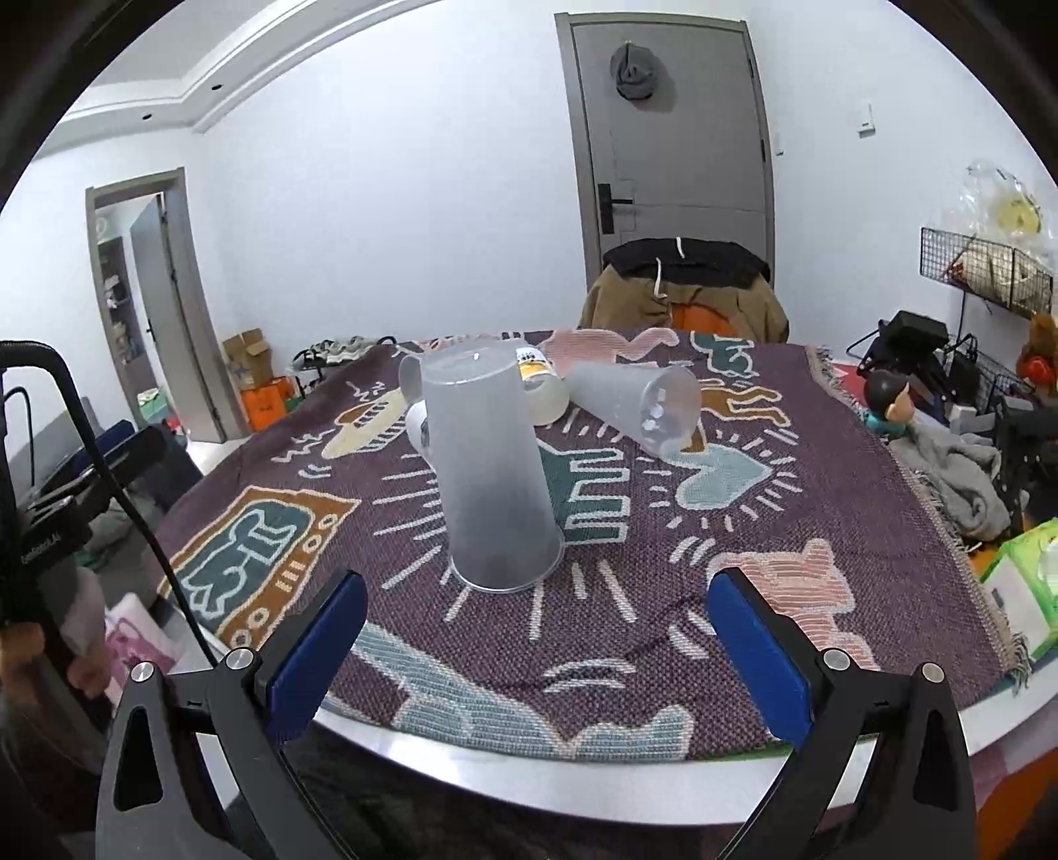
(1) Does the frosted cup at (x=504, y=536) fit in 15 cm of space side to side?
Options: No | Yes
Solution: Yes
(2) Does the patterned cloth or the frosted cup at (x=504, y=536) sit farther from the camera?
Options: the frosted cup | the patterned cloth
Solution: the frosted cup
